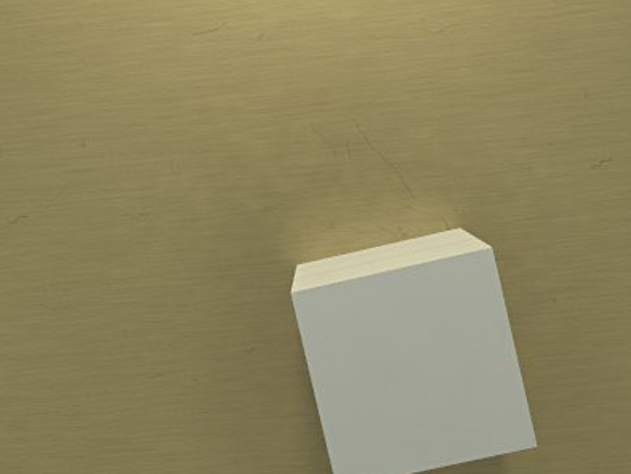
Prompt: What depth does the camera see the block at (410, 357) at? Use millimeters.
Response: approx. 189 mm

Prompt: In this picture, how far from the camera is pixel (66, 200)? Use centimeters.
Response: approx. 23.0 cm

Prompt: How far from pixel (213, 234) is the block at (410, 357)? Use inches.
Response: approx. 2.7 in

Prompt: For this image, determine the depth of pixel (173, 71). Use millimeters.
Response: approx. 226 mm

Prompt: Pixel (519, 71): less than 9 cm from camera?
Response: nope

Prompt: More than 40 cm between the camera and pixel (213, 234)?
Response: nope

